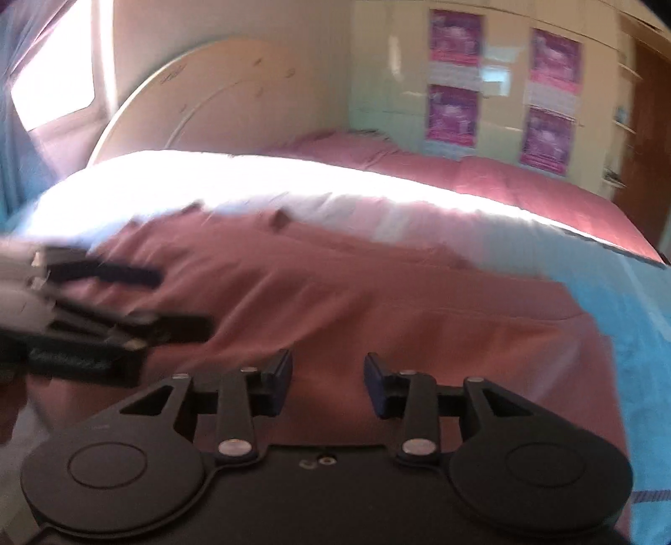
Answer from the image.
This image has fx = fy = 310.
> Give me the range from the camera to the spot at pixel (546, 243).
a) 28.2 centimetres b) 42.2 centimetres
a
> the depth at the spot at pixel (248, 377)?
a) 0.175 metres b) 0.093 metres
b
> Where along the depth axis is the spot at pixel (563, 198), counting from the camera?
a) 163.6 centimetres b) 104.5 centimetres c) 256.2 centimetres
b
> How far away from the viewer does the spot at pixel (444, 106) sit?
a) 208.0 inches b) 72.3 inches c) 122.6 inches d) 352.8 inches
b
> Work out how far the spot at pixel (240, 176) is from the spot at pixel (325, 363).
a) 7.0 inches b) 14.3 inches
b
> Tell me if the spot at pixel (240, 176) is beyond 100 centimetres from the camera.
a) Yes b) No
b
